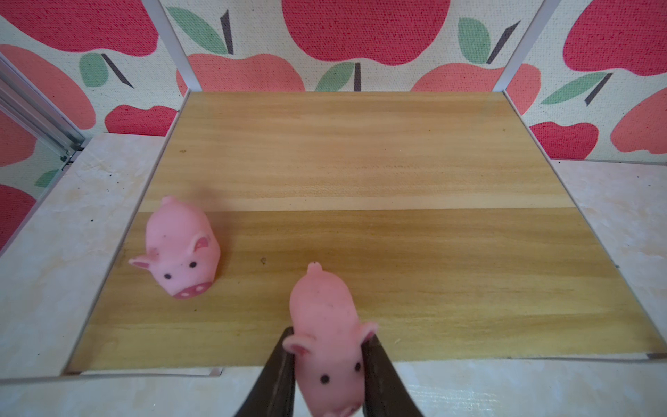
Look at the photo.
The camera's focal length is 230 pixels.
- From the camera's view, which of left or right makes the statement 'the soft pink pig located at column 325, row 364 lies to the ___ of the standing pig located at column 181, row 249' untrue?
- Left.
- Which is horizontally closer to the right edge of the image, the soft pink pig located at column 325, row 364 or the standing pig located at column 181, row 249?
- The soft pink pig.
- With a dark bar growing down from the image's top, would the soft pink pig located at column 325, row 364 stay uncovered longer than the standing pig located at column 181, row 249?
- Yes.
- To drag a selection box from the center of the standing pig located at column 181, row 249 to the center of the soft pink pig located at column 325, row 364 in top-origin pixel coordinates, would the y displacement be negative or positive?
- Positive.
